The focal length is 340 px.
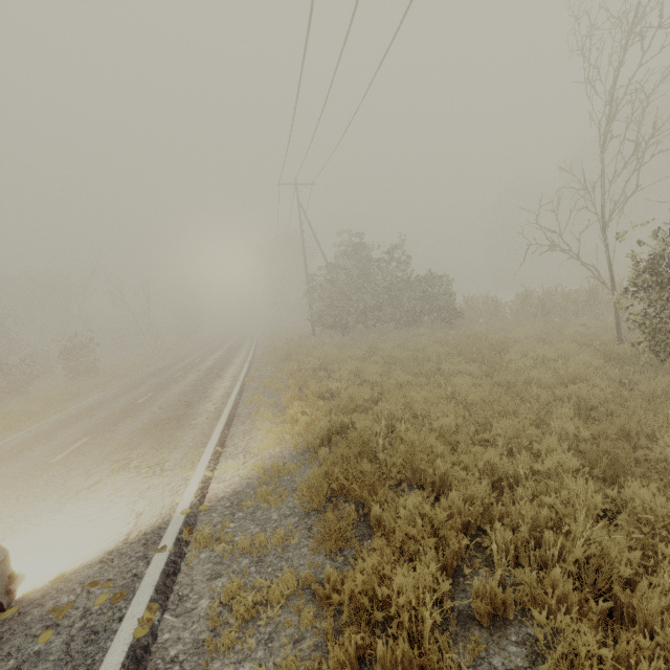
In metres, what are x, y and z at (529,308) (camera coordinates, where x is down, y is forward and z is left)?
(-1.38, 17.34, -10.05)

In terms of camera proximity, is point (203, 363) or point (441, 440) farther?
point (203, 363)

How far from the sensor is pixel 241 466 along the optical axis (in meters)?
6.34

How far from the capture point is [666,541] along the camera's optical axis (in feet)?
9.53

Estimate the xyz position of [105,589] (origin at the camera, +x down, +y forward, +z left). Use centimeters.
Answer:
(272, 358, 245)

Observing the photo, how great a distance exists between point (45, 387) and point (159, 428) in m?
19.4

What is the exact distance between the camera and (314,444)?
6203mm

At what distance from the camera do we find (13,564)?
13.7 feet

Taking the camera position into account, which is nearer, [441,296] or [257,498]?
[257,498]

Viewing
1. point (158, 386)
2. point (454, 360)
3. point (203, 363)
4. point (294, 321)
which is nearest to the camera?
point (454, 360)

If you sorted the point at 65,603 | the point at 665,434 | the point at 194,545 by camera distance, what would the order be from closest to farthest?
the point at 65,603
the point at 194,545
the point at 665,434

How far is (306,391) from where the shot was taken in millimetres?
9117

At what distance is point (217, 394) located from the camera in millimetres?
11992

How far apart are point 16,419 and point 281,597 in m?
17.7

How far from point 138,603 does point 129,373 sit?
2512 cm

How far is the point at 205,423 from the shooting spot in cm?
881

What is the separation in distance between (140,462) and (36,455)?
375cm

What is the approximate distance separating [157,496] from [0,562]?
2.44m

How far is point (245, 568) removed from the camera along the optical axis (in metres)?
3.64

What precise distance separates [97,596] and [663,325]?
362 inches

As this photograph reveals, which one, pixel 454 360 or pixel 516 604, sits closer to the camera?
pixel 516 604

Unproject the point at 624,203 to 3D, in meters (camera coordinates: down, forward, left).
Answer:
(-3.58, 9.13, -7.89)

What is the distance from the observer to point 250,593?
3.24m
